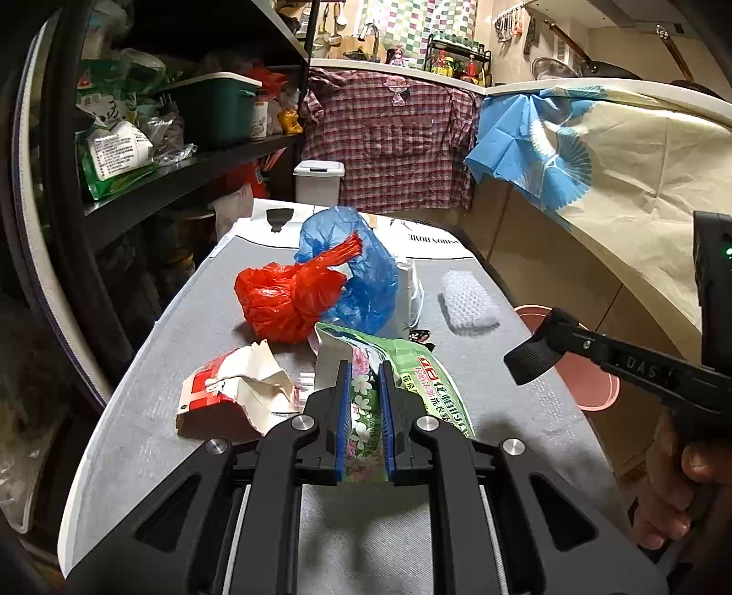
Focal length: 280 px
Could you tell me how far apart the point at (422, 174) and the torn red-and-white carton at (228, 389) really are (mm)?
1246
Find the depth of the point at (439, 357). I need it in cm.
29
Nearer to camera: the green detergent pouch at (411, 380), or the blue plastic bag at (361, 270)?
green detergent pouch
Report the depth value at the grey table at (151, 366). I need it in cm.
21
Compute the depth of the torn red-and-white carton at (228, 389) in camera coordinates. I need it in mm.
173
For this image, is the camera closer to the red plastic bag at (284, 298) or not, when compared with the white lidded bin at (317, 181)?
yes
